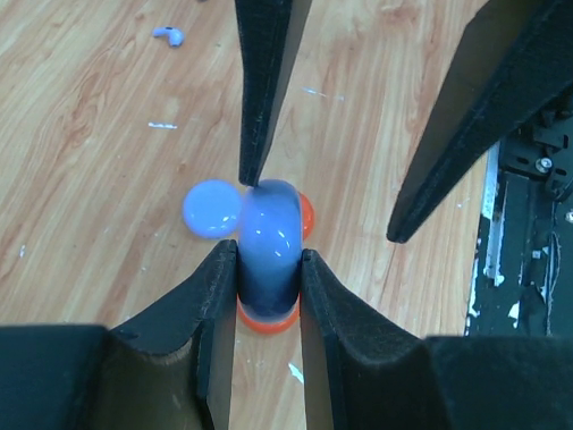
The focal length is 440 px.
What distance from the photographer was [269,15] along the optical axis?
98 mm

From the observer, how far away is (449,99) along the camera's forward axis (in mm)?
124

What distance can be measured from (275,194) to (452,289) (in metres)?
0.27

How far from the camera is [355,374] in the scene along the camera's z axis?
49 mm

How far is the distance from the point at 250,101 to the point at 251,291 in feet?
0.18

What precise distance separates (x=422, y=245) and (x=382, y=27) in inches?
9.53

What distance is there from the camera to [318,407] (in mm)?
85

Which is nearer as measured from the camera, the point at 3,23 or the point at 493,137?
the point at 493,137

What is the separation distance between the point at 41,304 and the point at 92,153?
13.3cm

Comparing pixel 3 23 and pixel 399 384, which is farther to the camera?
pixel 3 23

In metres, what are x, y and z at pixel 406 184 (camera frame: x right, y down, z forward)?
(0.037, -0.009, 0.137)

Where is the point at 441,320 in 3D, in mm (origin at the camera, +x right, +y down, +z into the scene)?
(122, 83, 355)

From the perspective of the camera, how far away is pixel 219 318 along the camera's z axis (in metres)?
0.10

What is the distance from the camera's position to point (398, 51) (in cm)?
45.6

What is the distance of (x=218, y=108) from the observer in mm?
410

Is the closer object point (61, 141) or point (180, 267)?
point (180, 267)

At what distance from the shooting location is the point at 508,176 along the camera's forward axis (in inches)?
16.22
